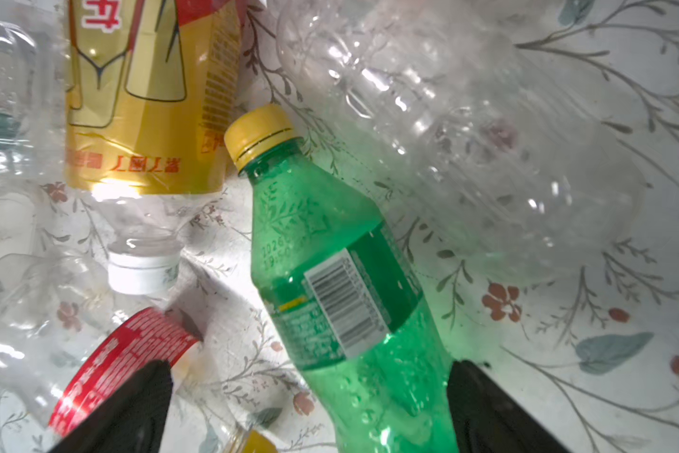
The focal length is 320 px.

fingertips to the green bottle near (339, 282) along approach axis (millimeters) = 24
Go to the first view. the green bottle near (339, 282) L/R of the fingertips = right
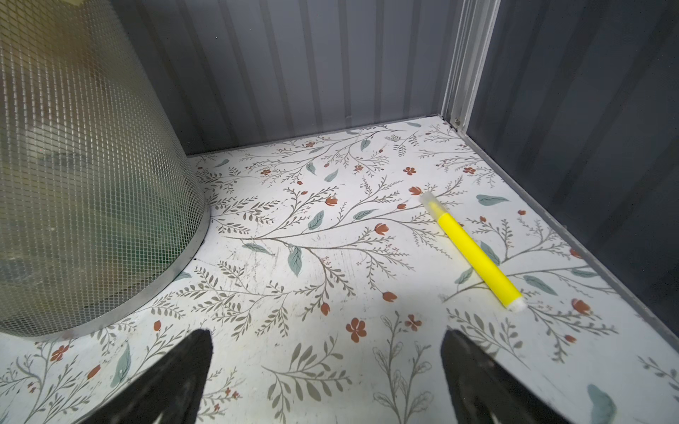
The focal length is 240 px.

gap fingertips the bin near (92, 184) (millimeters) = 205
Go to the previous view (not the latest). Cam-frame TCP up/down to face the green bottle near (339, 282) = up
